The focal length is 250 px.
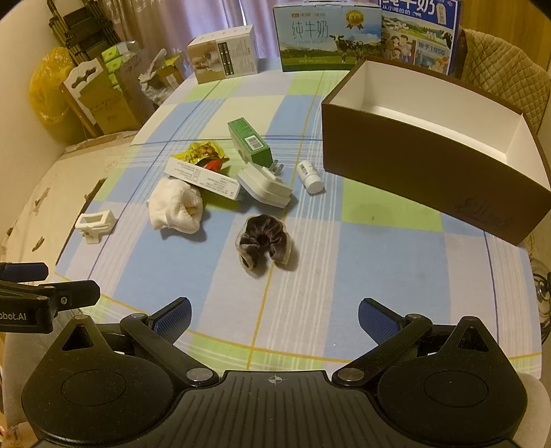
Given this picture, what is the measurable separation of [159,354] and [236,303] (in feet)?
0.748

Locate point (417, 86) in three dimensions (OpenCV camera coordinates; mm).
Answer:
(274, -292, 376)

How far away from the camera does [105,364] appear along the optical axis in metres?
0.052

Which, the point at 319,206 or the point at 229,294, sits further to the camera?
the point at 319,206

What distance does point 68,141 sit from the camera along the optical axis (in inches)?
47.25

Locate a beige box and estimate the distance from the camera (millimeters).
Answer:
(224,53), 560 millimeters

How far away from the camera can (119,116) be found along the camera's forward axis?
1.050 m

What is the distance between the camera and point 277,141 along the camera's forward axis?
438mm

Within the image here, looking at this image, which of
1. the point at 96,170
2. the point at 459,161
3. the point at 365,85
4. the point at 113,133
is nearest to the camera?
the point at 459,161

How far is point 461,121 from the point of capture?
0.373 meters

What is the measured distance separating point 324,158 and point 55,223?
119.2 cm

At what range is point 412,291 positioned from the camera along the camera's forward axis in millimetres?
265

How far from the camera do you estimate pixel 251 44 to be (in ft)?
1.778

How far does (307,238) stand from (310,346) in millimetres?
133

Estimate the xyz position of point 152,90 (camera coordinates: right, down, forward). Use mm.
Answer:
(-611, -736, 1023)

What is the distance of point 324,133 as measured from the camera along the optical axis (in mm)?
323

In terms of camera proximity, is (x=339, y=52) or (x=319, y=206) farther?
(x=339, y=52)

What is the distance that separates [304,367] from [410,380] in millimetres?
213
